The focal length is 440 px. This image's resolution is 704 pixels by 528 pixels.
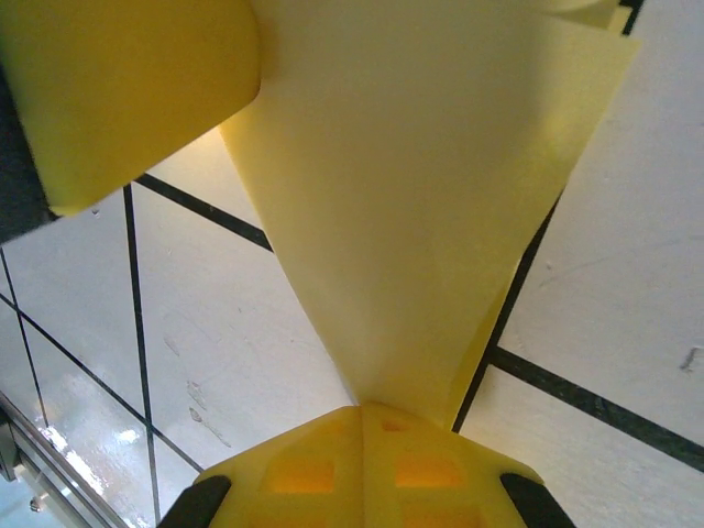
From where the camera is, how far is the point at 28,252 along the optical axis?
174 millimetres

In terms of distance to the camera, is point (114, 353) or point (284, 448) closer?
point (284, 448)

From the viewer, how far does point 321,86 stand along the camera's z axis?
70 mm

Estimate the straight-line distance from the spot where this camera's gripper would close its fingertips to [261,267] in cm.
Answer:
4.2

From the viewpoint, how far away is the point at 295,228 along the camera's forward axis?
8.6 cm

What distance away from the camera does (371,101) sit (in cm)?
6.7

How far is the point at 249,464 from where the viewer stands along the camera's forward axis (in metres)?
0.067

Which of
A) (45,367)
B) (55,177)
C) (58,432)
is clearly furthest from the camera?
(58,432)

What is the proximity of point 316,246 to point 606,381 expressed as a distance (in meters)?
0.054

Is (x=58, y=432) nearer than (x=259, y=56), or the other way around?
(x=259, y=56)

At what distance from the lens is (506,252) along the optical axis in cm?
6.5

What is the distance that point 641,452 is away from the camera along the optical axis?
0.065 m

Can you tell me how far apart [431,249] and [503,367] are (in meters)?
0.023

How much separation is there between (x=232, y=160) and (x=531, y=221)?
60 millimetres

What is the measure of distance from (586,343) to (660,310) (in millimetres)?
11

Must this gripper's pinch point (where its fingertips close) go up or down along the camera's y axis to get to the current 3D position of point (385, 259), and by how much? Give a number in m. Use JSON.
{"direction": "up", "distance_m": 0.036}

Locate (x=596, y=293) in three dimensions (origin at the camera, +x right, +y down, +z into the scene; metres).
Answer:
(0.034, 0.003, 0.061)

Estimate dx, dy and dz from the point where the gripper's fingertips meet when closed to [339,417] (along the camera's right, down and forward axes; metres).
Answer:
(-0.004, -0.006, -0.010)

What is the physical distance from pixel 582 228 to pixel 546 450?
39mm

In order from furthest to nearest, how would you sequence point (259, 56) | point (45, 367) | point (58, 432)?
point (58, 432) > point (45, 367) > point (259, 56)

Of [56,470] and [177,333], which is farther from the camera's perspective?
[56,470]

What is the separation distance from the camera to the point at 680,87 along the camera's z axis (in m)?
0.048

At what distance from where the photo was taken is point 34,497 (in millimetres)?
307

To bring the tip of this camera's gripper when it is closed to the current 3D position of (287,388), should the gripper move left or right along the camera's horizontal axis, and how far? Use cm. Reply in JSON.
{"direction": "left", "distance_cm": 1.8}

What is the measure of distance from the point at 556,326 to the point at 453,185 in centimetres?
2.6

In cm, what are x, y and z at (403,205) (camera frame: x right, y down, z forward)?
(0.8, -1.0, 7.1)

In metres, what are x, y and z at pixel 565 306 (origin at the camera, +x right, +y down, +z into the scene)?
(0.031, 0.006, 0.064)
